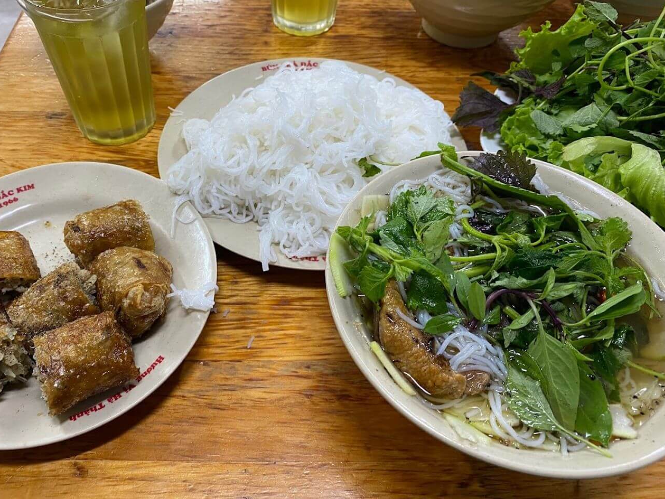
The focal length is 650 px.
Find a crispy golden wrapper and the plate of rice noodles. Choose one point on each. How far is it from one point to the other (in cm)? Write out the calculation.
Crispy golden wrapper: pixel (82, 360), depth ~ 36.6 cm
Plate of rice noodles: pixel (292, 149), depth ~ 48.4 cm
Difference in the image plane ~ 17.9 cm
Depth difference = 48.4 - 36.6 = 11.8 cm
Straight-line distance = sqrt(difference in the image plane**2 + depth difference**2) = sqrt(17.9**2 + 11.8**2) = 21.4 cm
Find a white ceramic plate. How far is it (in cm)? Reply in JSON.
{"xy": [209, 109], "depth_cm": 53.5}
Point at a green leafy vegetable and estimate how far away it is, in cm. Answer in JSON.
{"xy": [558, 377], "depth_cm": 32.1}
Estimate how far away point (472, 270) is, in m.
0.356
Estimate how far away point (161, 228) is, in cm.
45.9
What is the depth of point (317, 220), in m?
0.469
